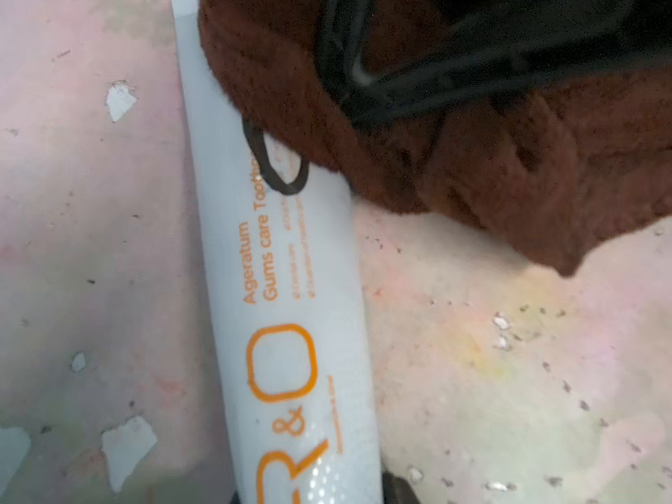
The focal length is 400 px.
Input: Are the gripper fingertips closer than 3 inches to the toothpaste tube @ (x=287, y=307)?
Output: Yes
